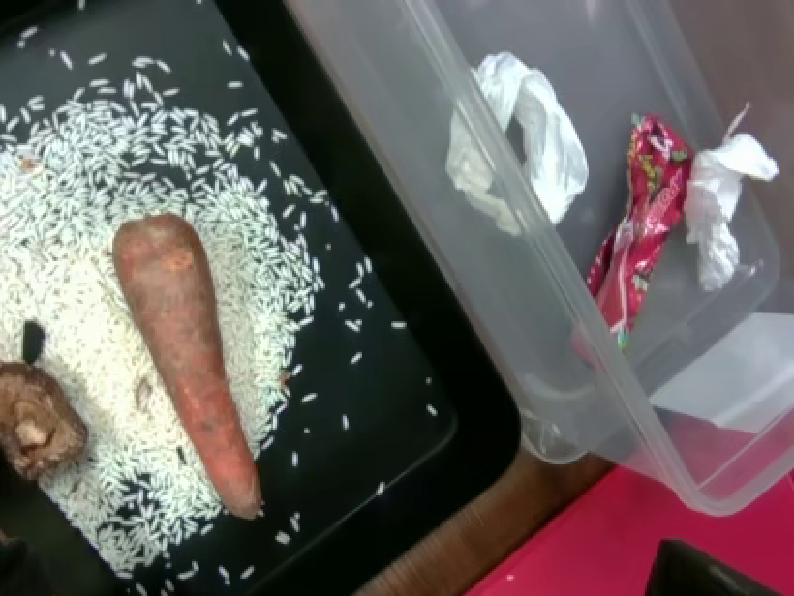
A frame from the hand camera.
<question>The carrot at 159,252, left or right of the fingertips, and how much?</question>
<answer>Left by 0.067 m.</answer>
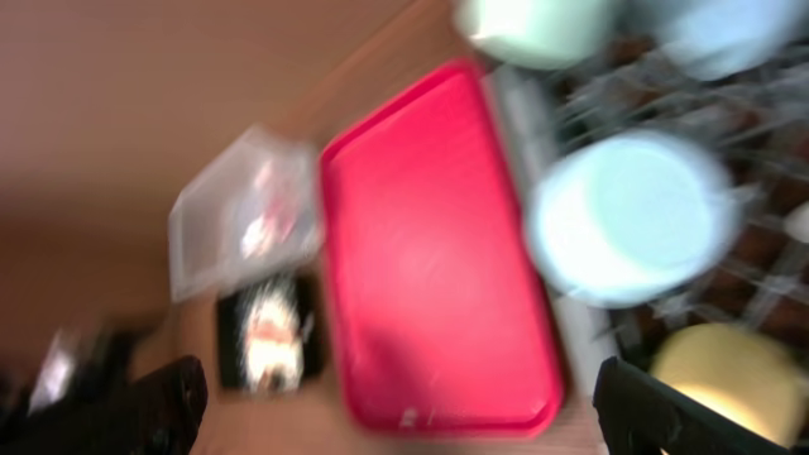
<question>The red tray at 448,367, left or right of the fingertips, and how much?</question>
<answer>Right by 0.052 m.</answer>
